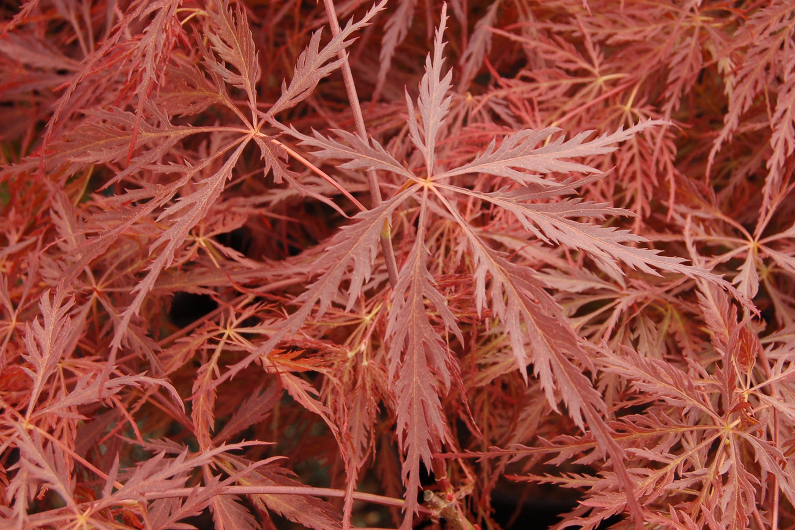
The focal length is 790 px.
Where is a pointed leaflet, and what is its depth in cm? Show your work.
Pixel: (548, 350)
Edge pixels: (464, 223), (641, 528)
Apparent span = sqrt((641 - 464)**2 + (528 - 223)**2) = 353 px
True span ~ 7.3 cm
Distance = focal length * true span / apparent span = 790 * 7.3 / 353 = 16.3 cm
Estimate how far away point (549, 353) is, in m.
0.163
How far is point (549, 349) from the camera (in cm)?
16.3
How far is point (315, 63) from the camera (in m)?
0.177
